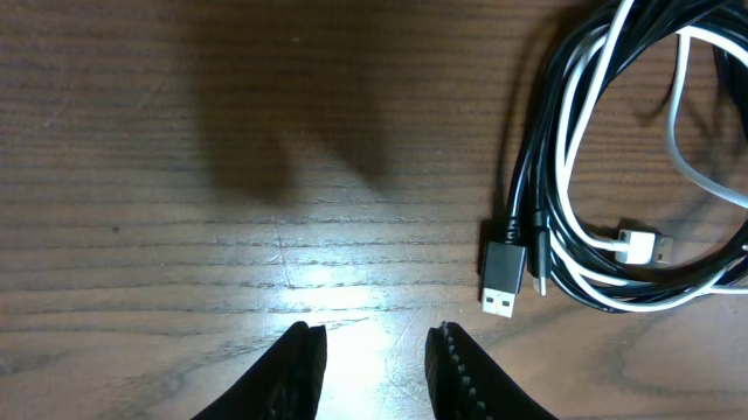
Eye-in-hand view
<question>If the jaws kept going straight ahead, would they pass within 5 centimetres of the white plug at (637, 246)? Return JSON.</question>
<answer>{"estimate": false}</answer>
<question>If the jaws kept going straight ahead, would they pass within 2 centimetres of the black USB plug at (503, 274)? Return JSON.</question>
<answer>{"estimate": false}</answer>
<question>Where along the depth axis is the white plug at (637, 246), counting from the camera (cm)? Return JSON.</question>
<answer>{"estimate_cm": 15.8}</answer>
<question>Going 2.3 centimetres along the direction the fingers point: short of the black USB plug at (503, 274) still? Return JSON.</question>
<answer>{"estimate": true}</answer>
